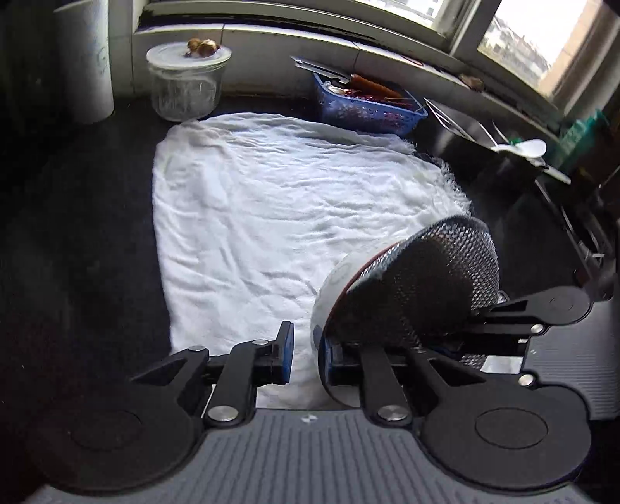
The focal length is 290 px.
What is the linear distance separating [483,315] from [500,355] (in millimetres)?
29

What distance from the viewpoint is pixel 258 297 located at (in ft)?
0.689

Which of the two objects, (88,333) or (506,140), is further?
(506,140)

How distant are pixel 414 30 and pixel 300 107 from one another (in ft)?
0.970

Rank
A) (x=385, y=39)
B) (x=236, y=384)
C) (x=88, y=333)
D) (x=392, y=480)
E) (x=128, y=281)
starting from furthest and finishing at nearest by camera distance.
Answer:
(x=385, y=39)
(x=128, y=281)
(x=88, y=333)
(x=236, y=384)
(x=392, y=480)

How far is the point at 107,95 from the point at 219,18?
0.196 metres

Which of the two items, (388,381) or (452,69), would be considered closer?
(388,381)

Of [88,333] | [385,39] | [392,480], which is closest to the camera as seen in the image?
[392,480]

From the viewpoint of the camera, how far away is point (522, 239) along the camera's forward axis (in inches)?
13.99

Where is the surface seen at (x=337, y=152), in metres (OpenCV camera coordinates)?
(0.035, -0.127, 0.330)

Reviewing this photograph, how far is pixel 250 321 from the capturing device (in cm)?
19.9

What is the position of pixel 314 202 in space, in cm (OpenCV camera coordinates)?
(0.6, -5.3, 27.4)

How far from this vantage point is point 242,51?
0.320m

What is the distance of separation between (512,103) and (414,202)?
521 millimetres

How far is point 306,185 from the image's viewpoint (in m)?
0.287

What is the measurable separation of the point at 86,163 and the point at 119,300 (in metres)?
0.180

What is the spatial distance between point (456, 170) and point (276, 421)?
17.68 inches

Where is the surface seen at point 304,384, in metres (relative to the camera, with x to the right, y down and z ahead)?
(-0.002, 0.085, 0.182)

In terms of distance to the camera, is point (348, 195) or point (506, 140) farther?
point (506, 140)

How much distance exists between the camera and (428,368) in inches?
3.10

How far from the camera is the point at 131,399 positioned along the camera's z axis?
0.057 m

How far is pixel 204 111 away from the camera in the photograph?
309mm

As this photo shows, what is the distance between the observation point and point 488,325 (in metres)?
0.145
